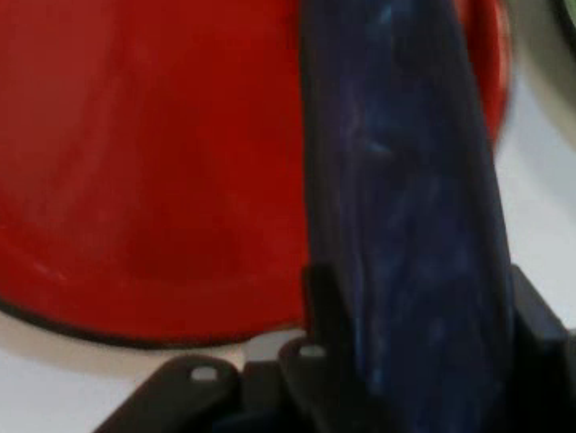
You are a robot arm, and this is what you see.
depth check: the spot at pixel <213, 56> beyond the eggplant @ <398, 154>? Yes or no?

yes

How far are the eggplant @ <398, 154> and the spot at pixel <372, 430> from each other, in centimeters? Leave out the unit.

5.6

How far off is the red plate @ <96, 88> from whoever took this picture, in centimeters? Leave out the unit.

37.0

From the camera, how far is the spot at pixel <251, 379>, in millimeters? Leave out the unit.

139

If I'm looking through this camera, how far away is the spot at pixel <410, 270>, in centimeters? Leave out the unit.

15.1

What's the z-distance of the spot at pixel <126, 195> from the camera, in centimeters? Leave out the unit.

35.7

